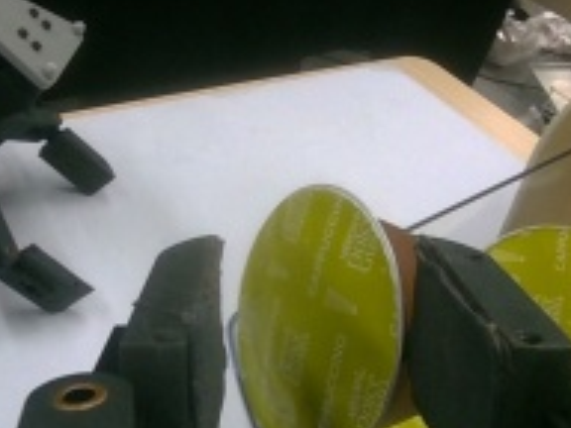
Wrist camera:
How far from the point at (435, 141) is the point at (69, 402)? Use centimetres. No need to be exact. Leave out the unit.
46
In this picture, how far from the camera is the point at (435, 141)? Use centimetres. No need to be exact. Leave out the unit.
50
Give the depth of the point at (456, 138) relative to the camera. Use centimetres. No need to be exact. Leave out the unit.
51
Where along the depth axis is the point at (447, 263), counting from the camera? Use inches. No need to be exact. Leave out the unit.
4
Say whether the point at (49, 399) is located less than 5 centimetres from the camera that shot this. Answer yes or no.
No
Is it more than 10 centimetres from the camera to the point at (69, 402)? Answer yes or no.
No
